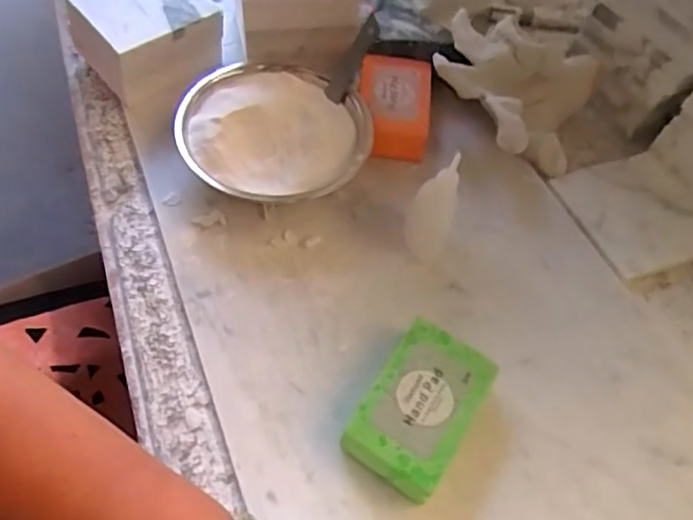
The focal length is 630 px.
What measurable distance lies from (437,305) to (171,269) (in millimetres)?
194

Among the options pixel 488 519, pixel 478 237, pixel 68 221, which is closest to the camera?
pixel 488 519

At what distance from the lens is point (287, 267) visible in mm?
458

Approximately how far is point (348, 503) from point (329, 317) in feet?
0.40

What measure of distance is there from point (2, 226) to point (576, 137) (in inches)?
62.54

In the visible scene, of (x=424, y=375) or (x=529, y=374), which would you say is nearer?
(x=424, y=375)

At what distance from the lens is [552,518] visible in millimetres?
385

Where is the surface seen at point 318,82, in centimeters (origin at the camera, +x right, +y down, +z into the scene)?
(-2.4, -15.0, 52.5)

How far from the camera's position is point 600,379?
0.44 m

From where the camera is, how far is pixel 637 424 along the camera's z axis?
0.42 meters

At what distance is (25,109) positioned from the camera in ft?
5.37

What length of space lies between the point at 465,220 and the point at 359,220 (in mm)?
82

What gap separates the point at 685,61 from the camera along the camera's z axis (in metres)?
0.51

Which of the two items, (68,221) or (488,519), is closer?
(488,519)

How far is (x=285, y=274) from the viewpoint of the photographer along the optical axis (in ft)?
1.49

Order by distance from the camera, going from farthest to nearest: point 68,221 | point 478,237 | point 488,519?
point 68,221 > point 478,237 > point 488,519

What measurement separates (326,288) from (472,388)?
0.394 feet

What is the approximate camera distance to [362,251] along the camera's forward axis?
1.545 feet

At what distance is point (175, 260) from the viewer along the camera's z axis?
451 millimetres

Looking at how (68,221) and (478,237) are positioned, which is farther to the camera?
(68,221)

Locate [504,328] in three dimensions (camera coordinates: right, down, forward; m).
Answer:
(0.109, 0.047, 0.455)

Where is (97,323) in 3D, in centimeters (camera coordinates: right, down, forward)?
(-22.6, 5.7, 55.1)

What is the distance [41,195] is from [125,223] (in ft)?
4.52
